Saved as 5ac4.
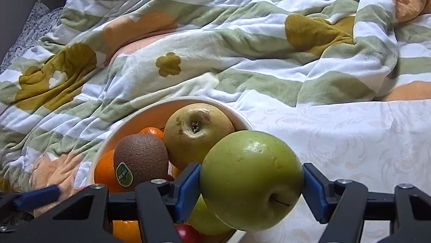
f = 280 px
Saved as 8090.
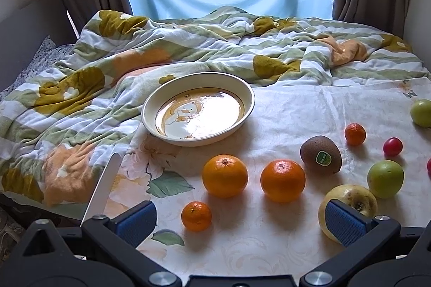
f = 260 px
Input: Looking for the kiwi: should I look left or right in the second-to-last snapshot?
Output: left
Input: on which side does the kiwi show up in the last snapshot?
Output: right
